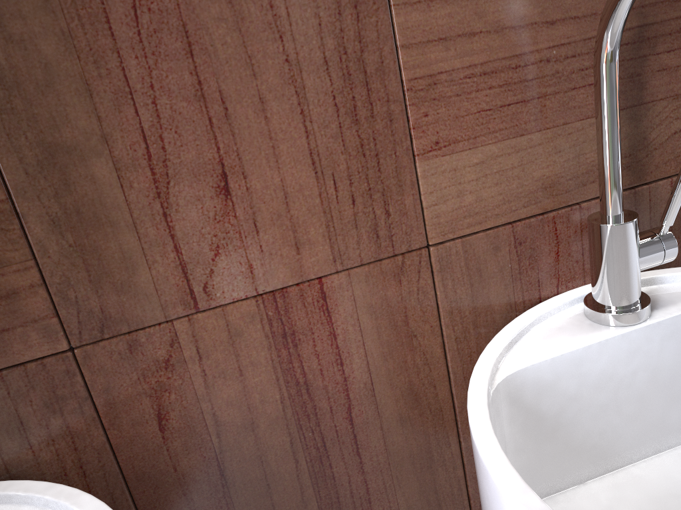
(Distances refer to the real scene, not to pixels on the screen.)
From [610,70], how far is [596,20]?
0.07m

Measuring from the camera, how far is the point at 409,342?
56 centimetres

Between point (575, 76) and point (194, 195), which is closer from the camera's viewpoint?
point (194, 195)

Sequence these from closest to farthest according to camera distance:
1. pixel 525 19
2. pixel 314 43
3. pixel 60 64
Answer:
pixel 60 64
pixel 314 43
pixel 525 19

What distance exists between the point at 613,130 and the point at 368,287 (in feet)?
0.80

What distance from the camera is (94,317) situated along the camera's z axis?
0.48 meters

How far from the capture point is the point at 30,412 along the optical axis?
485 millimetres

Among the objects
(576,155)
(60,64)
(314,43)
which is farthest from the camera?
(576,155)

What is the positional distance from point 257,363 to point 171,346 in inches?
3.0

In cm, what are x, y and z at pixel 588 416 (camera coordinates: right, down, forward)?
(23, 15, 53)

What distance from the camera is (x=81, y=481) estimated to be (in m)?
0.51

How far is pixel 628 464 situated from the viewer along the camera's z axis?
56 cm

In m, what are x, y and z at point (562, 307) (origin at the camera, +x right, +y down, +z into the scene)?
(0.21, 0.05, 0.57)

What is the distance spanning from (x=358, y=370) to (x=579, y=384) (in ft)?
0.65

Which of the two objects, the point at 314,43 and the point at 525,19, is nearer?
the point at 314,43

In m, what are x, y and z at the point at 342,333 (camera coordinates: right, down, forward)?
(0.00, 0.07, 0.54)

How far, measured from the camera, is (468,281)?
556 millimetres

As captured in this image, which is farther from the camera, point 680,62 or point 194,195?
point 680,62

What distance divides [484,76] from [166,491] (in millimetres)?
465

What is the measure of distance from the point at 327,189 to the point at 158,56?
0.54 ft

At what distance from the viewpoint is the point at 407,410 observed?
1.90 feet

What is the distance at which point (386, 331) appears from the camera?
0.55 m

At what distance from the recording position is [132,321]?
486mm
